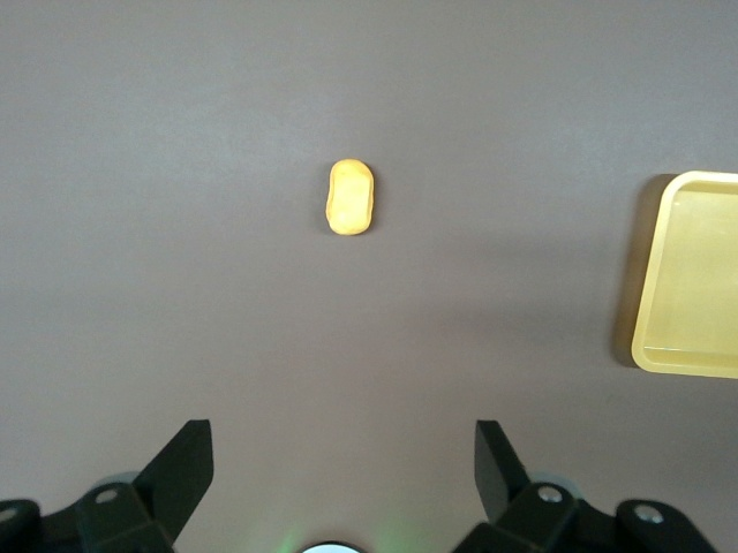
- How far should the fingers shift up or down, in the wrist frame, to be in line with the potato?
- up by 129 mm
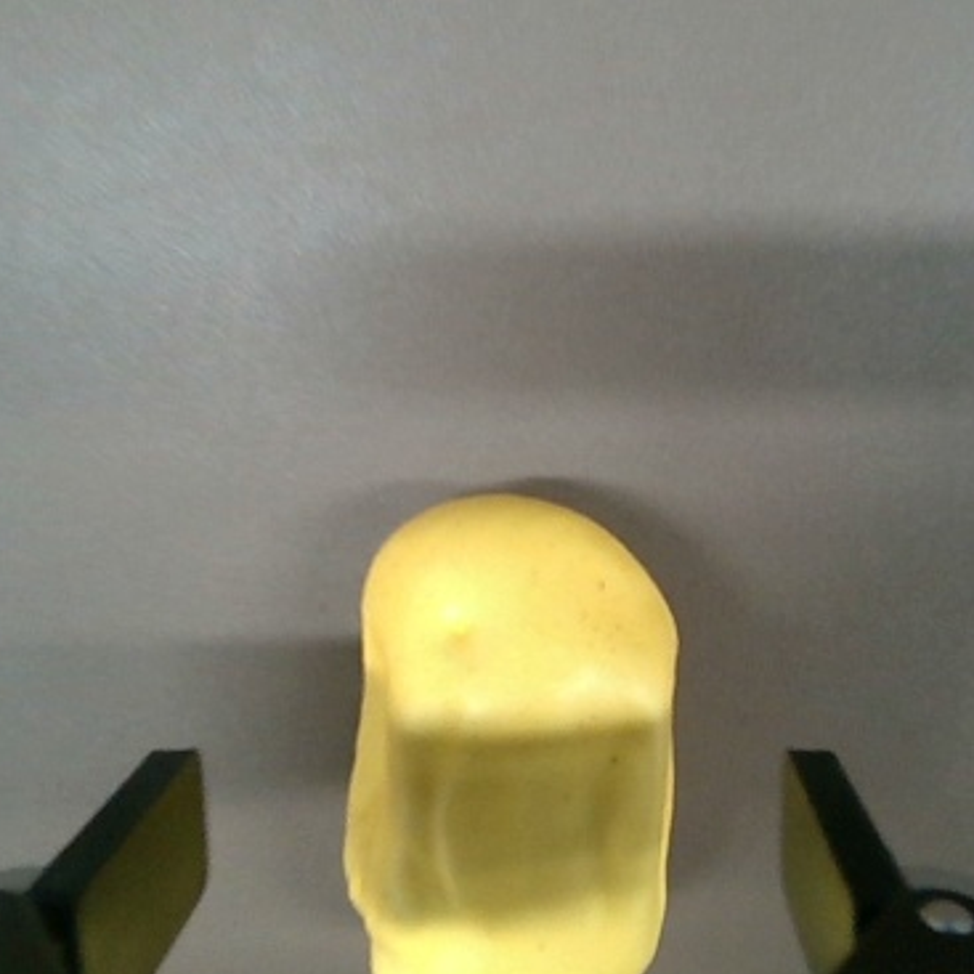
- How far should the fingers shift up or down, in the wrist frame, to be in line with the potato @ [510, 792]?
- up by 7 mm
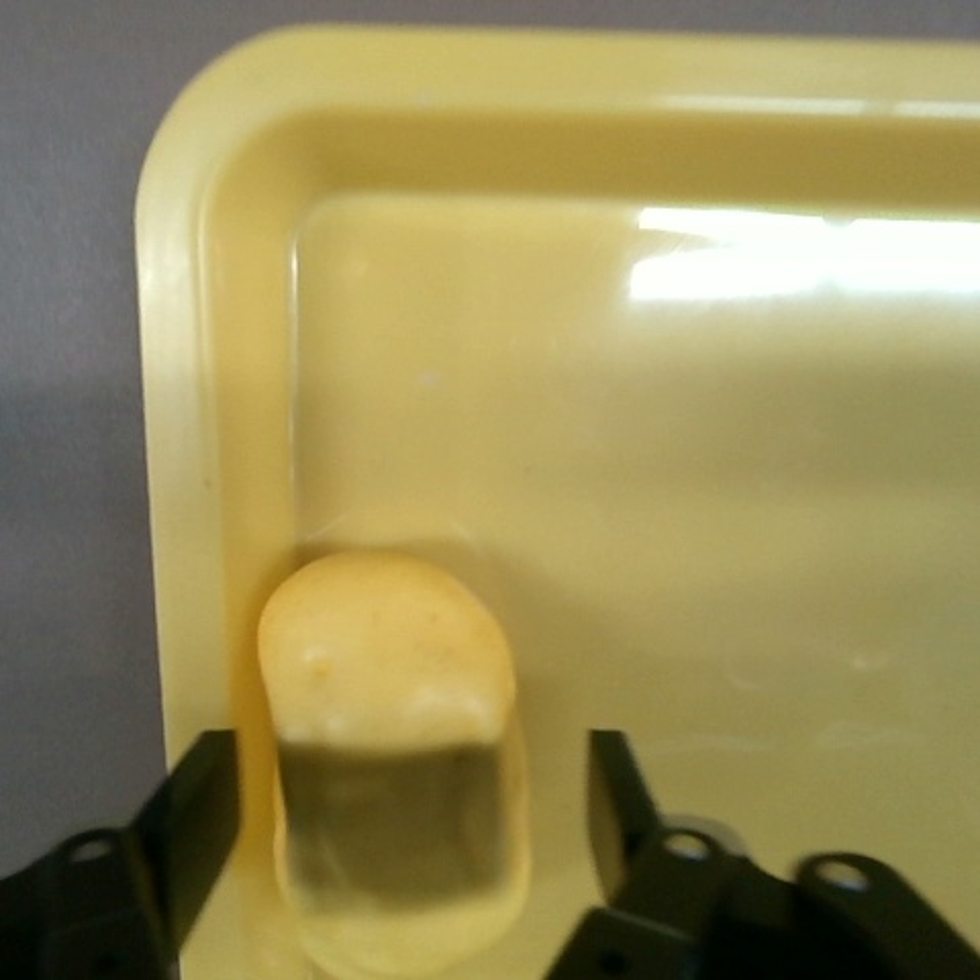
- How far should the fingers shift up or down, in the wrist frame, to be in line with the tray @ [787, 513]?
- up by 55 mm
